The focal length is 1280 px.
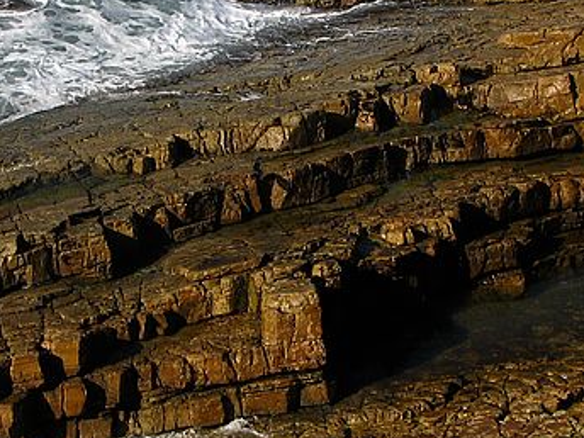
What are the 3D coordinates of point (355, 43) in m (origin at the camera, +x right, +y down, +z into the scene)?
(1.02, -2.81, 20.39)

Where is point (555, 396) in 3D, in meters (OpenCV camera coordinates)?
(2.96, 1.99, 14.45)

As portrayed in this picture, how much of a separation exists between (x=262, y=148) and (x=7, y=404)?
192 inches

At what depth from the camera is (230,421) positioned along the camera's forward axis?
1445 cm

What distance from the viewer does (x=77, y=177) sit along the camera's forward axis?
16.4 metres

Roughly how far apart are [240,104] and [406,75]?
7.75 ft

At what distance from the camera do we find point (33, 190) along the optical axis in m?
16.1

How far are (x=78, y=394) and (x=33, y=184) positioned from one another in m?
3.25

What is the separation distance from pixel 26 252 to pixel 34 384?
1691 millimetres

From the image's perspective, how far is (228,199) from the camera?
16.0 meters

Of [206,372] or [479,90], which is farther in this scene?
[479,90]

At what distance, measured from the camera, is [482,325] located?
1579cm

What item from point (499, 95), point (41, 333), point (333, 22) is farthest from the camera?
point (333, 22)

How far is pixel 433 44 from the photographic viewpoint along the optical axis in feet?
63.5

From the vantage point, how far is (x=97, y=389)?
46.3 ft

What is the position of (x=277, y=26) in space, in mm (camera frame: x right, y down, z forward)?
(-253, -3375, 22368)

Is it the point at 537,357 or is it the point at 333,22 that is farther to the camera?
the point at 333,22

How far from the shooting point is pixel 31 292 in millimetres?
14881

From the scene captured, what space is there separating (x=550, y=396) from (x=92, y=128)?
723cm

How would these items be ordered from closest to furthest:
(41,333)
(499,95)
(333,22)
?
1. (41,333)
2. (499,95)
3. (333,22)

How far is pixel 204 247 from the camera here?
611 inches

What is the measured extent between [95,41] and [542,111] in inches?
329
